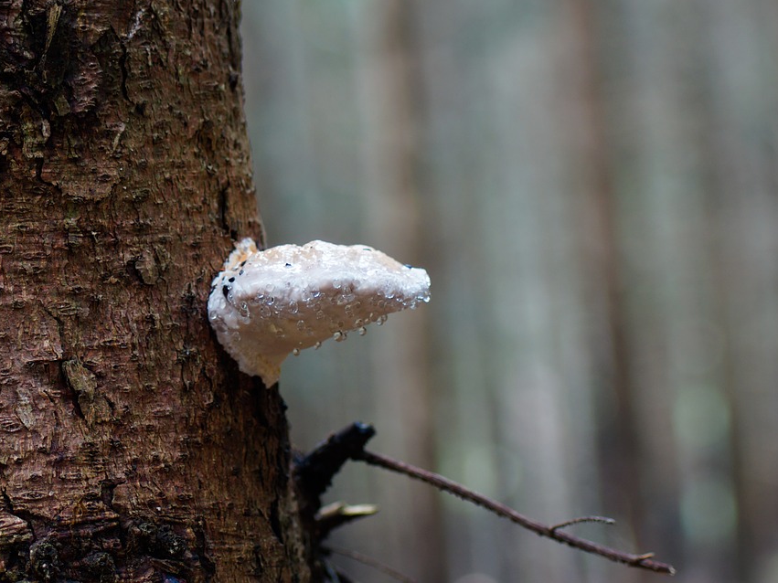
[INFO] depth reading for the white mushroom cap: 32.4 cm.
